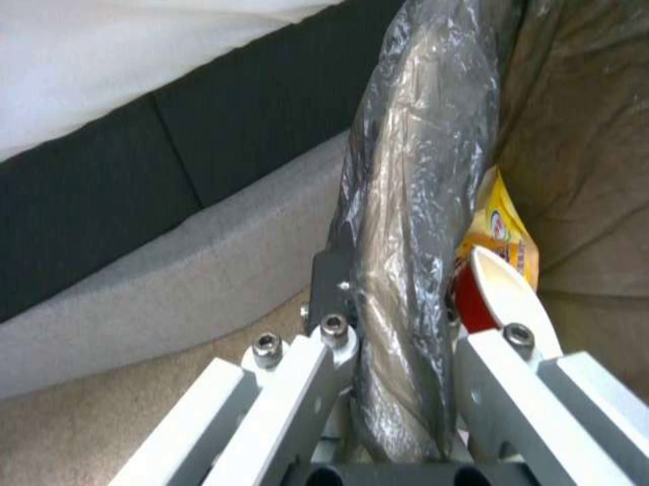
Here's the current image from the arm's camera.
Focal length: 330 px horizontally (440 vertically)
Q: closer one? the surface at (184, 42) / the surface at (439, 196)
1: the surface at (439, 196) 2: the surface at (184, 42)
A: 1
Q: need distance the surface at (184, 42) to the surface at (435, 141)
1: 9 in 2: 6 in 3: 4 in
A: 1
Q: Now determine: the surface at (53, 46) or the surface at (435, 141), which is farther from the camera?
1: the surface at (435, 141) 2: the surface at (53, 46)
A: 2
